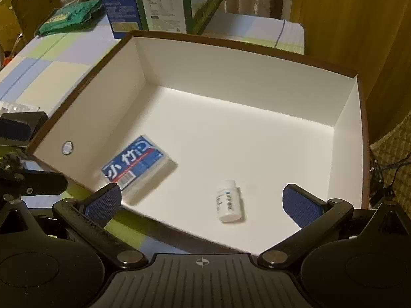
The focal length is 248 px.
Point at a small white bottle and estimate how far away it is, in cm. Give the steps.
Location: (228, 200)
Opposite edges: (216, 204), (241, 200)
Size in pixels = √((241 − 216)² + (204 − 200)²) = 25 px
Physical size ≈ 3.1 cm
Distance from the camera = focal length × physical size / size in pixels = 248 × 3.1 / 25 = 30.8 cm
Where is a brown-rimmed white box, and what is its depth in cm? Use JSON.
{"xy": [348, 113], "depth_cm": 29.3}
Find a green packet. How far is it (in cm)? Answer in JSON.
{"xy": [72, 17], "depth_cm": 60.4}
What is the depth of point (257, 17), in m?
0.59
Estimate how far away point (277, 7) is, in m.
1.26
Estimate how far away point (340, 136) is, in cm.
30.9
